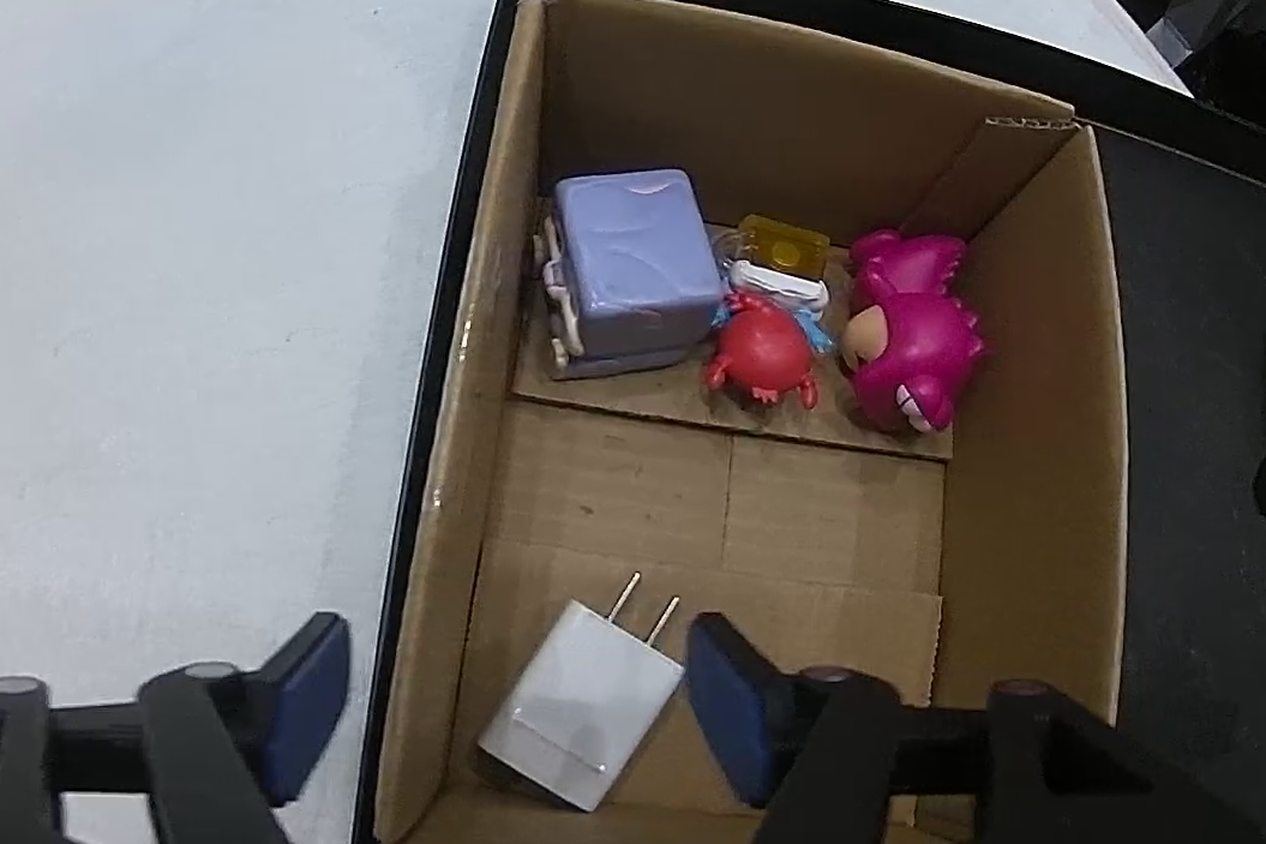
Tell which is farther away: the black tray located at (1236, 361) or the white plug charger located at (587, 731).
The black tray is further away.
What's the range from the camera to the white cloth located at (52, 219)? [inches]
Looks like 11.2 in.
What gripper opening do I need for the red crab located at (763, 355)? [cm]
Close to 2.7 cm.
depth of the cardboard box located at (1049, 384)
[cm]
It's 19.8 cm away.
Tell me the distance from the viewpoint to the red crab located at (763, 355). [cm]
Close to 23.4 cm.
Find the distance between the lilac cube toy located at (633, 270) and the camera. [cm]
21.9 cm.
